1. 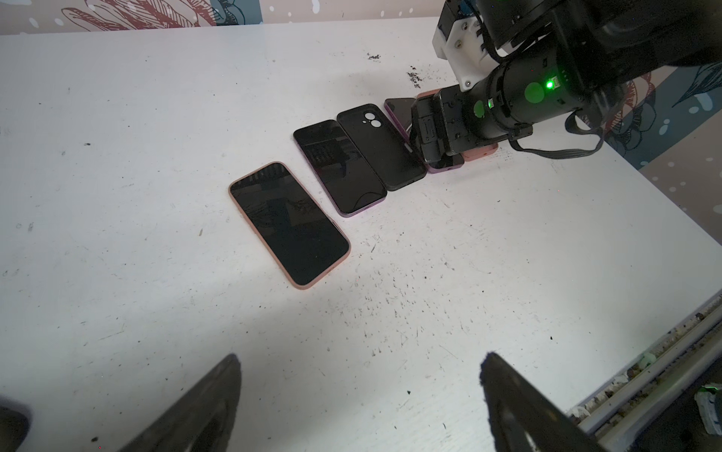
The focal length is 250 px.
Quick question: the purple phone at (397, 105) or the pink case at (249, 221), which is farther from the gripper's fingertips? the purple phone
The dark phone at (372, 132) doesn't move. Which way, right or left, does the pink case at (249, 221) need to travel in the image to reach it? right
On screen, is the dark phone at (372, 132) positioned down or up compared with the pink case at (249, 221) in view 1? up
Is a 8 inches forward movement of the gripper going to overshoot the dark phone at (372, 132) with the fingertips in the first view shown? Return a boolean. false
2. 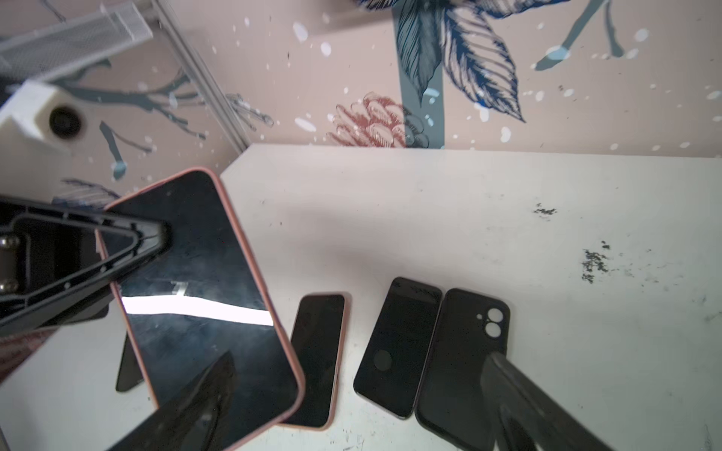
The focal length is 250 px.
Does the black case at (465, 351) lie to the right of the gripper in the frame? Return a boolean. true
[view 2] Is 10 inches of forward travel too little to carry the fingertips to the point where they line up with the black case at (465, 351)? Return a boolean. false
